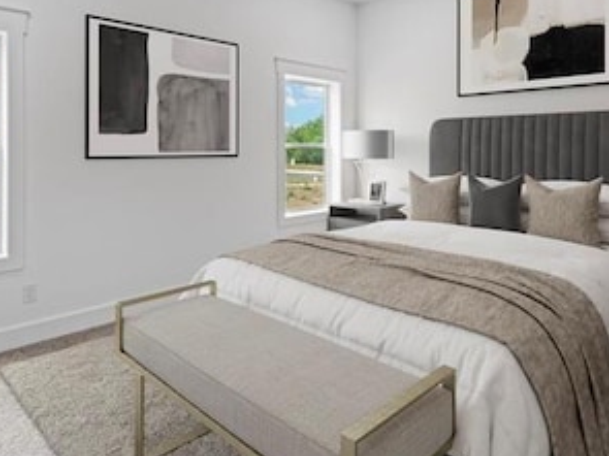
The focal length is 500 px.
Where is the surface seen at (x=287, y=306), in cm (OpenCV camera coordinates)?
(-8, 32, 231)

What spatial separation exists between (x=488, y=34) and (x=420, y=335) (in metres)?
3.32

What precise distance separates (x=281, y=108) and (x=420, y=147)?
143 cm

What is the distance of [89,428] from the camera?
2.42 meters

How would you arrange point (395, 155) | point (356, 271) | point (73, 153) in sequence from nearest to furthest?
point (356, 271) < point (73, 153) < point (395, 155)

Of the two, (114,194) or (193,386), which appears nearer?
(193,386)

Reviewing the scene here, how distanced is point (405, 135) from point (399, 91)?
0.45 meters

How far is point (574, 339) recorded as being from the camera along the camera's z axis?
1.97 m

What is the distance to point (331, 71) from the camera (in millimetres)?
5010

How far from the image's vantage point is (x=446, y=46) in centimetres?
454

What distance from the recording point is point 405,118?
4.99 m

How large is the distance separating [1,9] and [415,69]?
359 cm

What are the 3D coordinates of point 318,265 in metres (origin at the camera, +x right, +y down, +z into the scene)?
(0.07, 0.15, 2.52)

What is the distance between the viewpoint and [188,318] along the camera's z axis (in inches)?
86.4

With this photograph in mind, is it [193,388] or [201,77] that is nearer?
[193,388]

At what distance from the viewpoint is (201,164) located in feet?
13.4

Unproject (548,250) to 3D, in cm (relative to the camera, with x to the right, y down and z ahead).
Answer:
(133, 9, 286)

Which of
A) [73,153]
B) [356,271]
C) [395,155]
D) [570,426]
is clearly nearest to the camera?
[570,426]

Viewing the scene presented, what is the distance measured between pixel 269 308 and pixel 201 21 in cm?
262

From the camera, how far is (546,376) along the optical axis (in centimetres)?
176

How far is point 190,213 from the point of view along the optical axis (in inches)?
161

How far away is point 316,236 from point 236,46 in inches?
79.2
